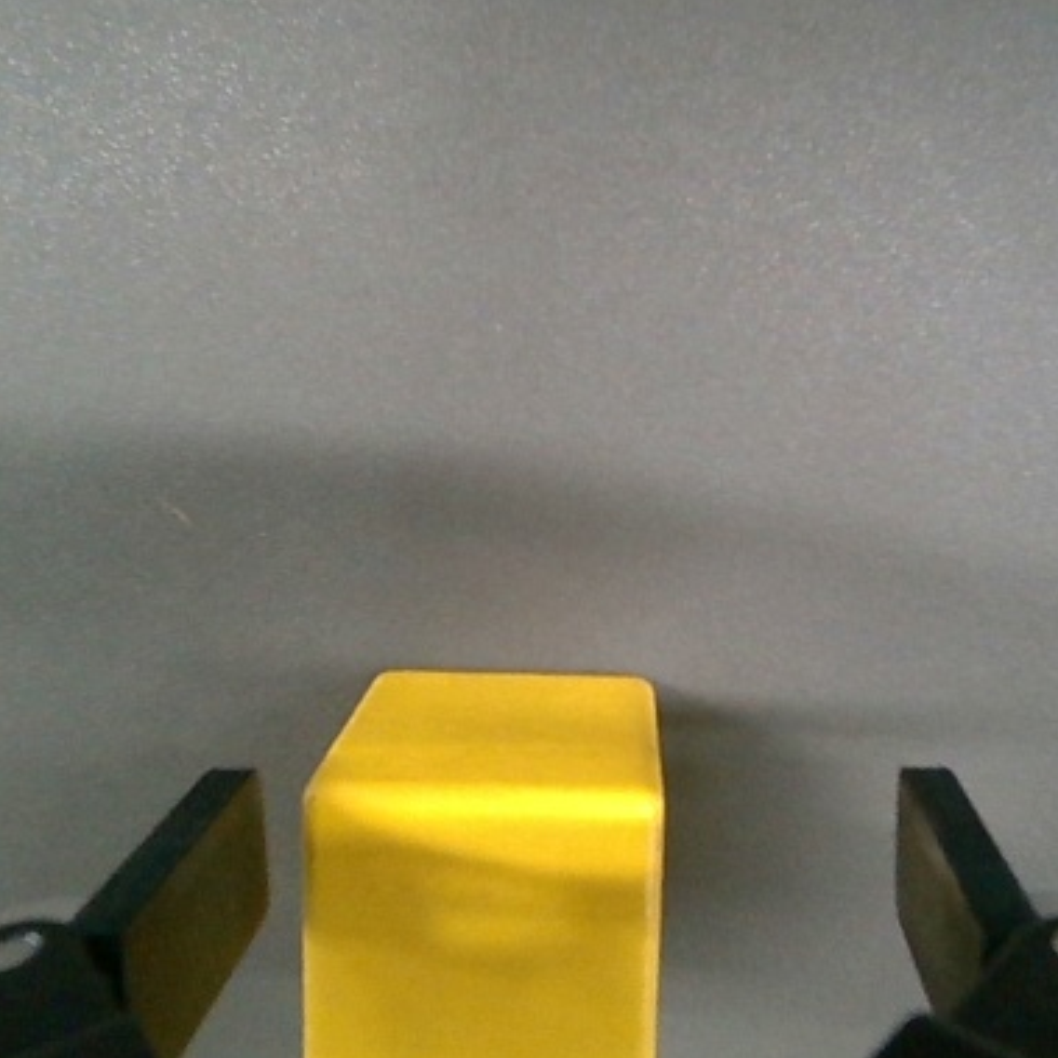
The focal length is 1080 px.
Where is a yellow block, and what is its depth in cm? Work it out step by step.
Pixel: (484, 805)
Endpoints: (308, 882), (660, 882)
Span in the image = 660 - 308 = 352 px
True span ≈ 4.7 cm
Depth = focal length * true span / span in the image = 1080 * 4.7 / 352 = 14.4 cm
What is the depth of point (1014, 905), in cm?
11.4
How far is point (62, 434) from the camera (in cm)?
18.9
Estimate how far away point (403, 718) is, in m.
0.170
